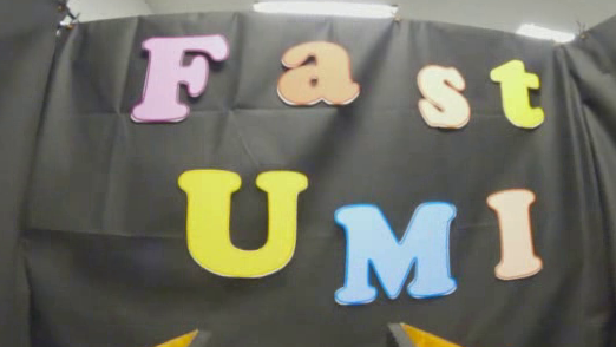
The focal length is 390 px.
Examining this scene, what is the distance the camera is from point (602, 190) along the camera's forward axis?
0.871 m

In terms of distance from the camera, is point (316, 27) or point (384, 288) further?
point (316, 27)

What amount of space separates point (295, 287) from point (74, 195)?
756 mm

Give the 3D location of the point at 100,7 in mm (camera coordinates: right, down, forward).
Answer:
(-1547, -1415, 2266)

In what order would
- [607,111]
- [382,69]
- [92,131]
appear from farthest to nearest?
1. [382,69]
2. [92,131]
3. [607,111]

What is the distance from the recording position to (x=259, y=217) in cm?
107.6

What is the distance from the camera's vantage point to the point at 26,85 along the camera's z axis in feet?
3.248

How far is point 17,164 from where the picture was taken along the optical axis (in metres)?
0.948

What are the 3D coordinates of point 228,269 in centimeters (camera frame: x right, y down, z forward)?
(-22.6, 31.2, 102.5)

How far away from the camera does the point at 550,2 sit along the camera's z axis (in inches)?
100.65

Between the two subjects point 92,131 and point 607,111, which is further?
point 92,131

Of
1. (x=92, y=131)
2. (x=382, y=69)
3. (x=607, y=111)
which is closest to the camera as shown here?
(x=607, y=111)

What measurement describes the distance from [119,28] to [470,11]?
300.9 centimetres

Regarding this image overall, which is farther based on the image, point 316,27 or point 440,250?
point 316,27

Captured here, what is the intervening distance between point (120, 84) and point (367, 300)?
1.132m

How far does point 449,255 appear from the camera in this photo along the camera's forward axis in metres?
1.075

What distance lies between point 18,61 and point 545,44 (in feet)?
6.443

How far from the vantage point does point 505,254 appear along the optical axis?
3.498ft

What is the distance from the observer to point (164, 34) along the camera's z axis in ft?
4.036

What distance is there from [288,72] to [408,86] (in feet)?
1.338

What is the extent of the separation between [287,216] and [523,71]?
1064mm

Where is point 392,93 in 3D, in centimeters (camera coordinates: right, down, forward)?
(28.0, -29.9, 120.2)

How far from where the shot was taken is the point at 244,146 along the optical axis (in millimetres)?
1126
